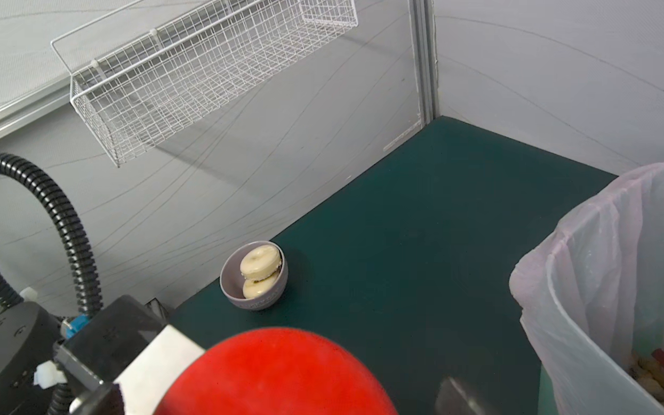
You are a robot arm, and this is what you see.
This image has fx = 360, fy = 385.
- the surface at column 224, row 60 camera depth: 575 mm
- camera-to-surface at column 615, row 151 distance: 640 mm
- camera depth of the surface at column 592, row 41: 575 mm
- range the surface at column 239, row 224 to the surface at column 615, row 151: 647 mm
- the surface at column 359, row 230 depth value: 691 mm
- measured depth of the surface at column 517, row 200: 665 mm
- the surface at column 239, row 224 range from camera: 727 mm
